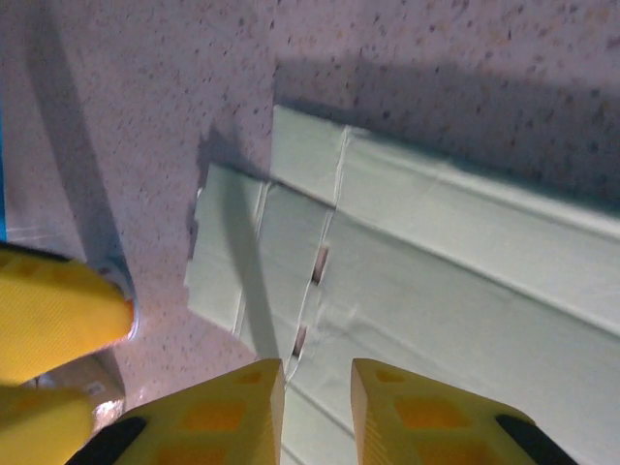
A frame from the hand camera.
**So how far away from us is the sheet at [436, 252] in this picture? Answer in millimetres.**
Estimated at 146 mm.

**Roughly how far is the sheet at [436, 252] from the spot at [16, 448] in the actual scene? Answer in millimetres.**
Estimated: 138 mm.

**Find the distance between the spot at [196, 89] and the camera. Answer in millimetres.**
That's 222 mm.

**Check: the spot at [2, 199] nearer than 1000 mm to camera?**
Yes

